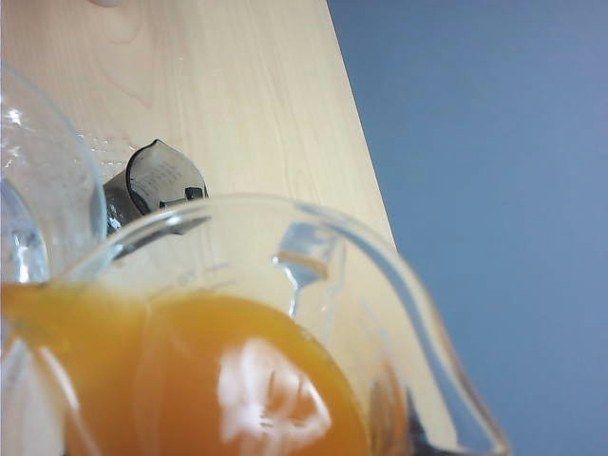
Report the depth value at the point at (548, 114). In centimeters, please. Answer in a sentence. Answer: In this image, the depth of the point at (548, 114) is roughly 51.6 centimeters.
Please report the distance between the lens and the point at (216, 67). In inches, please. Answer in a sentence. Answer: The camera sees the point at (216, 67) at a depth of 17.5 inches.
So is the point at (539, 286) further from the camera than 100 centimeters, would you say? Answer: No.
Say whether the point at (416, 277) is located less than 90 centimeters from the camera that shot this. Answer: Yes.
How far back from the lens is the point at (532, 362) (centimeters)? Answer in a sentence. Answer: Relative to the camera, the point at (532, 362) sits at a depth of 53.2 centimeters.
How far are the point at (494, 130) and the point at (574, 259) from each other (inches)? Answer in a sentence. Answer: The point at (574, 259) lies at a distance from the point at (494, 130) of about 7.2 inches.
